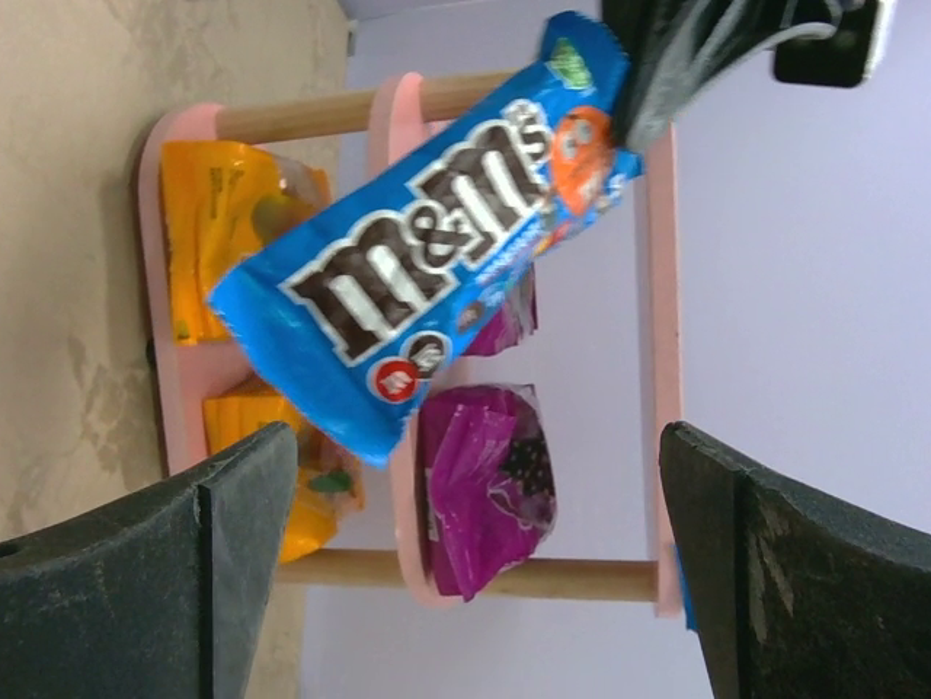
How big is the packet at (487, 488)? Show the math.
Real span ~ 12.5 cm
Edge pixels: (479, 386), (495, 575)
Span in pixels = sqrt((495 - 479)**2 + (575 - 386)**2) = 190 px
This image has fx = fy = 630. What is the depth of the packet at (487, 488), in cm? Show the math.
Depth = focal length * real span / span in pixels = 630 * 12.5 / 190 = 41.4 cm
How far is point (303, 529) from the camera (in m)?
0.46
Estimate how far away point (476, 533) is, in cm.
42.4
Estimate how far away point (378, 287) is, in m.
0.16
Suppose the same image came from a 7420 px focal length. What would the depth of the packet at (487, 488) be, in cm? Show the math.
Depth = focal length * real span / span in pixels = 7420 * 12.5 / 190 = 488.2 cm
